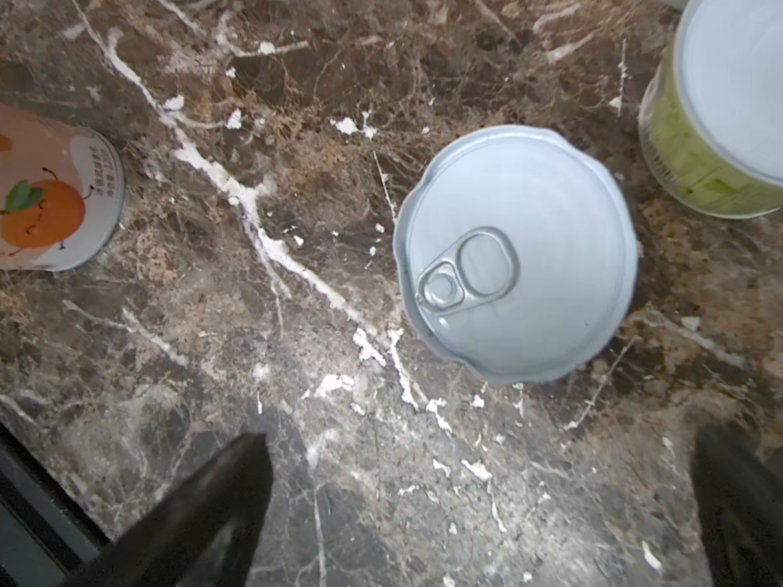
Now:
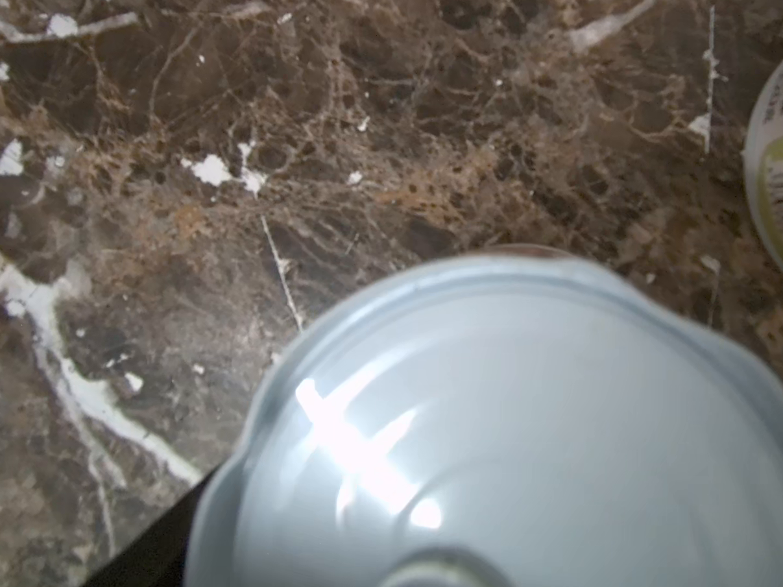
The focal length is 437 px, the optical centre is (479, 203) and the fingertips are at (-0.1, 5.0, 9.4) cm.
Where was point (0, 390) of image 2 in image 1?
[223, 245]
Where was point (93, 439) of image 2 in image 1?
[274, 272]
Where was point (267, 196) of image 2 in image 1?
[377, 140]
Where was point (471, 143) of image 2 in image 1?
[490, 111]
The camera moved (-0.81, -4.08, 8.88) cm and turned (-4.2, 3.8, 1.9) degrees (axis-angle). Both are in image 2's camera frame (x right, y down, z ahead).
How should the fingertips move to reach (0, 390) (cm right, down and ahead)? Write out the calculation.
In image 1: (223, 245)
Lens distortion: small
With the camera's turn undone = (223, 245) rotated by (4.2, -3.8, -1.9) degrees = (185, 223)
Parallax in x = 185 - 0 = 185 px
Pixels from centre = 185 - 479 = -294 px
Depth = (focal length × move right - pixels from centre × move ahead) / parallax = (437 × (-0.81) - (-294) × 8.88) / 185 = (-353.97 - (-2610.72)) / 185 = 2256.75 / 185 = 12.2 cm
Right of the camera ≈ -13.4 cm
Down from the camera ≈ 4.9 cm
From the fingertips = (right, down, depth) - fingertips = (-13.4, 4.9, 12.2) - (-0.1, 5.0, 9.4) = (-13.3, -0.1, 2.8) cm
Between the fingers? no
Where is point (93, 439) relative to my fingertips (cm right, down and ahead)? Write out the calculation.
In image 1: (274, 272)
Lens distortion: small
With the camera's turn undone = (274, 272) rotated by (4.2, -3.8, -1.9) degrees = (242, 249)
Parallax in y = 249 - 439 = -190 px
Pixels from centre = 249 - 203 = 46 px
Depth = (focal length × move down - pixels from centre × move ahead) / parallax = (437 × (-4.08) - 46 × 8.88) / (-190) = (-1782.96 - 408.48) / (-190) = -2191.44 / (-190) = 11.5 cm
Right of the camera ≈ -10.2 cm
Down from the camera ≈ 5.8 cm
From the fingertips = (right, down, depth) - fingertips = (-10.2, 5.8, 11.5) - (-0.1, 5.0, 9.4) = (-10.1, 0.8, 2.1) cm
Between the fingers? no
